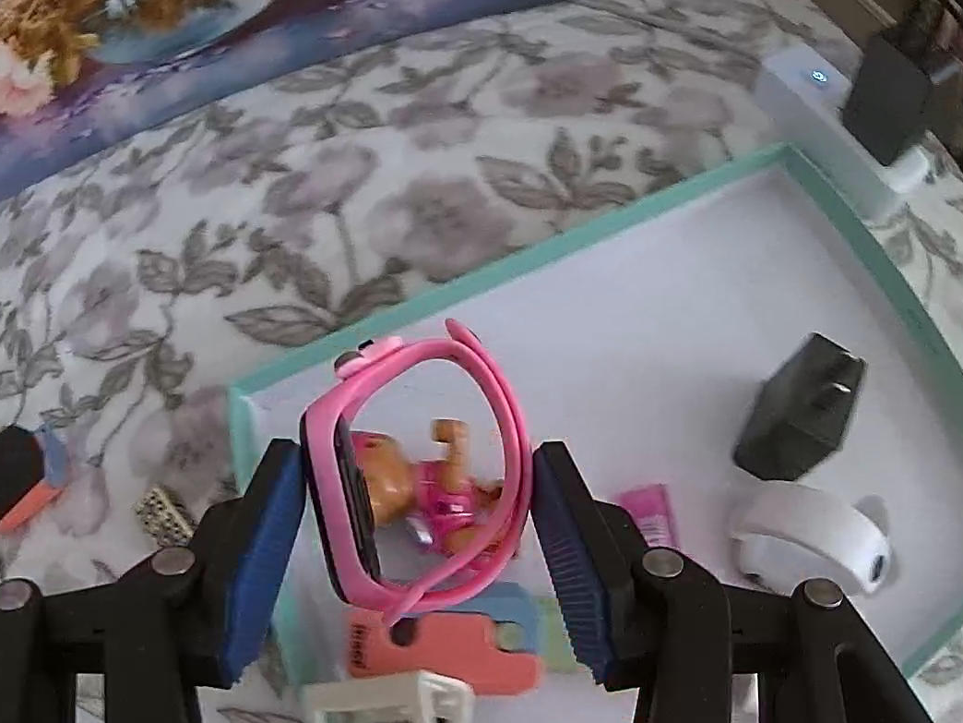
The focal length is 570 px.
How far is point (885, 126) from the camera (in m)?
0.20
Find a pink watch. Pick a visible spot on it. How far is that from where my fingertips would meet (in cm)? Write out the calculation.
Where the fingertips would meet: at (415, 459), depth ~ 12.9 cm
Pink watch: at (346, 525), depth ~ 11.2 cm
Forward = object depth - fingertip depth = 11.2 - 12.9 = -1.7 cm
Right of the fingertips ~ -1.5 cm
Down from the fingertips ~ 1.0 cm
Total distance = sqrt(forward**2 + right**2 + down**2) = sqrt((-1.7)**2 + (-1.5)**2 + 1.0**2) = 2.5 cm
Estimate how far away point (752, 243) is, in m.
0.24
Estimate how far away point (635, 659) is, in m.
0.06
